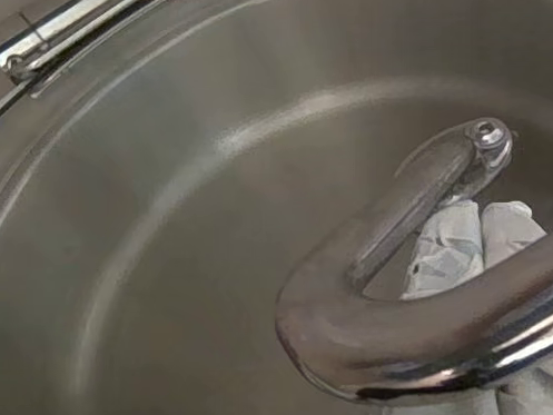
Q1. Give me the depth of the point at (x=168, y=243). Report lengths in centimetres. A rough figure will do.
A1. 38 cm

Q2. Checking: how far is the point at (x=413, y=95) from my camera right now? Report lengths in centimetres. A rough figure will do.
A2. 38 cm

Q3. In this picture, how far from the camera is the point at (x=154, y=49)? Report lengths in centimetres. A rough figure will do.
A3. 38 cm

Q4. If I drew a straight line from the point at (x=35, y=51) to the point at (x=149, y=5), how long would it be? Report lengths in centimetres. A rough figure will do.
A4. 6 cm

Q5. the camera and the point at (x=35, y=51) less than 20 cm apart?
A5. no

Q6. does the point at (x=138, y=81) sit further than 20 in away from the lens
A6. no

